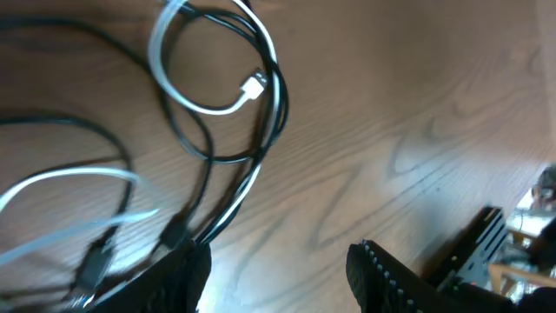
Input: Give an estimate of the distance between pixel x=138, y=77 and pixel x=475, y=59.
(a) 78.7in (b) 31.7in (c) 49.9in (d) 20.1in
Output: (d)
Input: Check if pixel x=182, y=173 is closer to camera than pixel x=254, y=267.
(a) Yes (b) No
Output: (a)
Input: Could you estimate how far pixel x=75, y=72 is from the camera?
(a) 4.5in (b) 17.7in (c) 7.1in (d) 11.2in
Output: (c)
